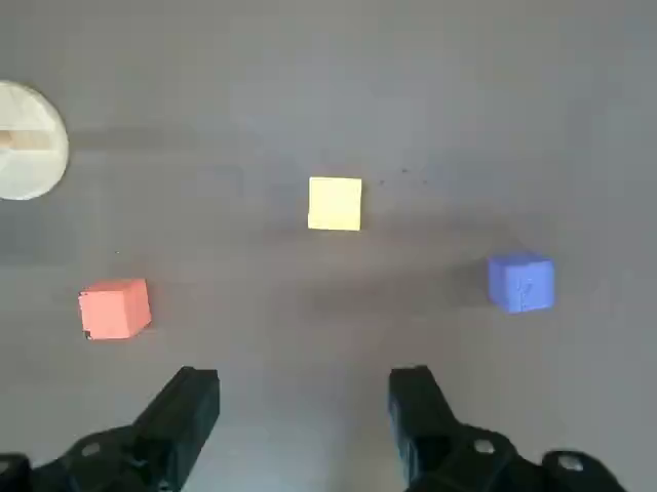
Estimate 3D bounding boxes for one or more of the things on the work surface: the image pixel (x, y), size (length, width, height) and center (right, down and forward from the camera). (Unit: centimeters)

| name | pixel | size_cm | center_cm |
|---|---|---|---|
| blue cube | [523, 282] | [6.6, 6.0, 6.6] | [24.0, 4.0, 50.3] |
| red cube | [114, 309] | [6.4, 6.1, 6.9] | [-27.5, 7.7, 52.4] |

